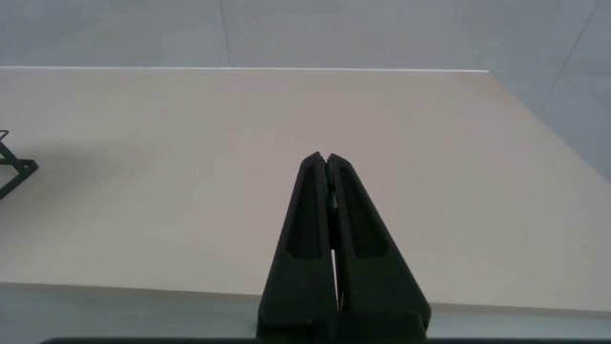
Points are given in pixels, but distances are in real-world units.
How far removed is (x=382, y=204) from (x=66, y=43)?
2.787ft

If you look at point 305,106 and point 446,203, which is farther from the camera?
point 305,106

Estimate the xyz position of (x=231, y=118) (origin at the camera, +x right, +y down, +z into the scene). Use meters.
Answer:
(-0.129, -0.097, 0.560)

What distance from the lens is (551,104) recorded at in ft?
2.535

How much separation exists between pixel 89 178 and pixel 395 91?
1.820 ft

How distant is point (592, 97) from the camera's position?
755 mm

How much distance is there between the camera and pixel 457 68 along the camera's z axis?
0.722 meters

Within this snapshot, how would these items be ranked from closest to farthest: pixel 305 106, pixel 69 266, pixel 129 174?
pixel 69 266 < pixel 129 174 < pixel 305 106

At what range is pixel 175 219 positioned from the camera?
15.62 inches

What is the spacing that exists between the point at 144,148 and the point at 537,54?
0.839m

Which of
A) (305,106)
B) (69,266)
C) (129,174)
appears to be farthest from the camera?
(305,106)

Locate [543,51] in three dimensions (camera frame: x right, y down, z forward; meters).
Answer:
(0.538, -0.272, 0.691)

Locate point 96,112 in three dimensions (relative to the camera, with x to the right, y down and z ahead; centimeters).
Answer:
(-38.7, -11.3, 58.3)

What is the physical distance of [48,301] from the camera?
0.335 m

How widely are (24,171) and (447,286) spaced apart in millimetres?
582

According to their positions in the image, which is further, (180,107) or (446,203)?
(180,107)

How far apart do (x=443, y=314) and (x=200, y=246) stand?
274 millimetres

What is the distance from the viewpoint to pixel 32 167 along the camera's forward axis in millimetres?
461

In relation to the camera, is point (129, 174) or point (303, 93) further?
point (303, 93)

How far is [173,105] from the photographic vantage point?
1.946ft

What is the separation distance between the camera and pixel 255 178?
1.467 feet

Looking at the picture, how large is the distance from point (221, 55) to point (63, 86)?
1.115 feet

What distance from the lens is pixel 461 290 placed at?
1.056ft
